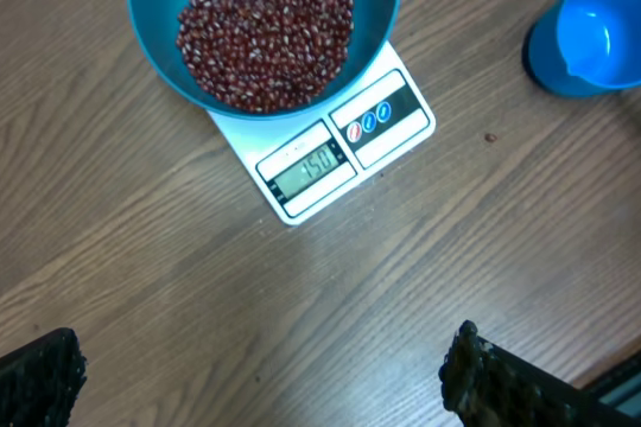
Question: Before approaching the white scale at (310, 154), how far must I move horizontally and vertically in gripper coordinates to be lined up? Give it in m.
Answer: right: 0.033, down: 0.024

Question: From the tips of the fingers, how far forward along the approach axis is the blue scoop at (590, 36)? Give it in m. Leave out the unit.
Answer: 0.289

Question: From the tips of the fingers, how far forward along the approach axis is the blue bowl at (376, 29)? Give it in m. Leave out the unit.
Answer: 0.211

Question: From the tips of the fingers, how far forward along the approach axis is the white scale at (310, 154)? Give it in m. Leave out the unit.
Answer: 0.239

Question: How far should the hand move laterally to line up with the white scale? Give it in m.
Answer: right: 0.033

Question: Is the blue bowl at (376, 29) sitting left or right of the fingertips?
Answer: right

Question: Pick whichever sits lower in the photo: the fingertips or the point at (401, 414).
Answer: the point at (401, 414)

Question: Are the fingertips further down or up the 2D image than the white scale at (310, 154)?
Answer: down

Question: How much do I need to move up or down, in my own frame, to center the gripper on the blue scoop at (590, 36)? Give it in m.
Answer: up: 0.066

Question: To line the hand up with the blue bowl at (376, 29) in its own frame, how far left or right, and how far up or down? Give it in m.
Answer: right: 0.070, up: 0.071

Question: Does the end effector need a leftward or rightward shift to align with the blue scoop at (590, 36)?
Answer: right

